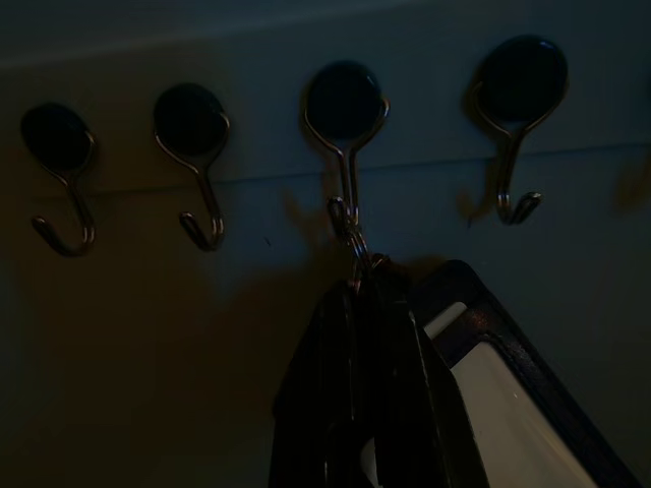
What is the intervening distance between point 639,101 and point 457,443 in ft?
0.296

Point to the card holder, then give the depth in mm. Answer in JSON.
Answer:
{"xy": [508, 406], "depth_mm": 101}

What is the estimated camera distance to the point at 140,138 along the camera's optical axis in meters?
0.109

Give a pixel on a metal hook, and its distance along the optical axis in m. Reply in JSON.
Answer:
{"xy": [345, 153], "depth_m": 0.105}

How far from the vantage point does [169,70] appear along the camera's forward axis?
0.331ft

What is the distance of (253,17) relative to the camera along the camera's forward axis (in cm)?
9.5

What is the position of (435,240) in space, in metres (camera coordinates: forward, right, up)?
(0.118, 0.032, 0.001)

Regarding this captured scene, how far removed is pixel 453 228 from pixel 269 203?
0.053 m

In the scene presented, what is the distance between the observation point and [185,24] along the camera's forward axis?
9.7 cm

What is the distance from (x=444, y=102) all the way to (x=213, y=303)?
9.0 centimetres

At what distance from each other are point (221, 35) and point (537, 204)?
9.1cm

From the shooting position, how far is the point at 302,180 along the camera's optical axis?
112mm

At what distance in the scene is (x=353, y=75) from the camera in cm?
9.5

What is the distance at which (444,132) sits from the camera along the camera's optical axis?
0.334 ft

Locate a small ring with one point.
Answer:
(358, 250)

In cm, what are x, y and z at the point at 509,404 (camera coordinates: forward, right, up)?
(10.1, 4.6, -4.0)

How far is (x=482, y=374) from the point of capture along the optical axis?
0.333ft
